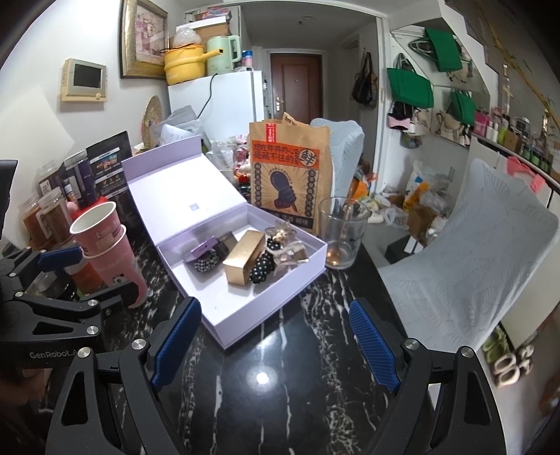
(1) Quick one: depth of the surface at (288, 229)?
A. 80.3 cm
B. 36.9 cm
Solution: B. 36.9 cm
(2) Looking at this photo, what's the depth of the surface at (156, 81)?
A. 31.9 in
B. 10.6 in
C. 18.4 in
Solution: A. 31.9 in
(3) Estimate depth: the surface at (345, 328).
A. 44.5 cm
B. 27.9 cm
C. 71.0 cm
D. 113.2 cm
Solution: B. 27.9 cm
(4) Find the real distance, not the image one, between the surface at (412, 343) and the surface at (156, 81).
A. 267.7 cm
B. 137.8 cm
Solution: B. 137.8 cm
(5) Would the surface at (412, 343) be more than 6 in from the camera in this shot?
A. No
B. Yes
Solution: A. No
